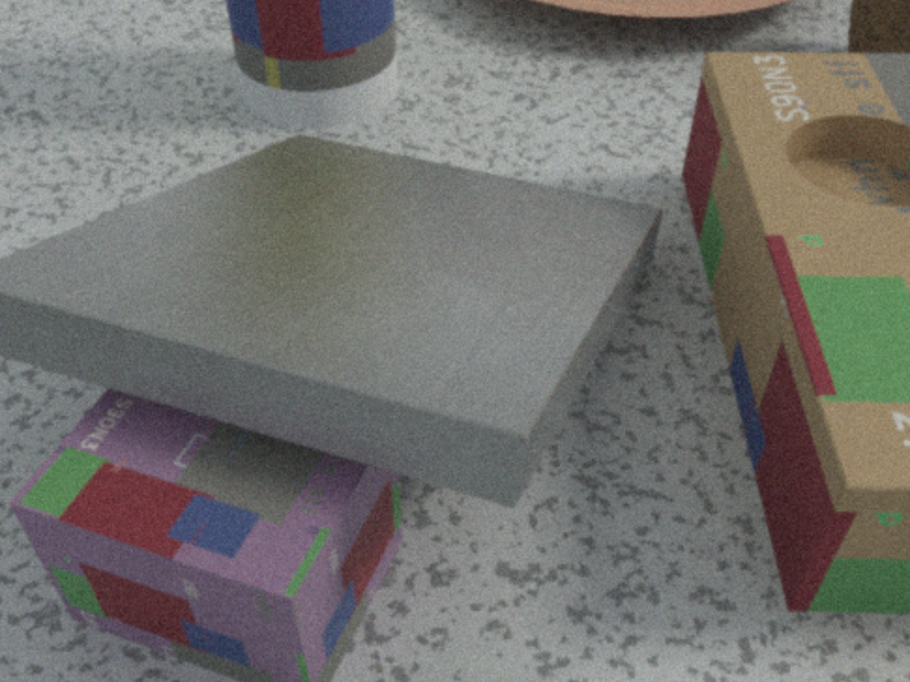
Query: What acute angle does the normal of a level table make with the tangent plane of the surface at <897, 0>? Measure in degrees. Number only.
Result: 2
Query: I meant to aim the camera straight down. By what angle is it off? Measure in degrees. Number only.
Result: 47
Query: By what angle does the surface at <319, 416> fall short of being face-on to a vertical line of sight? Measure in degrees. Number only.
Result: 72
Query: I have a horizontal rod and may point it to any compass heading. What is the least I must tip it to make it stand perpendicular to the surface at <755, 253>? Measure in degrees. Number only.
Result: 0
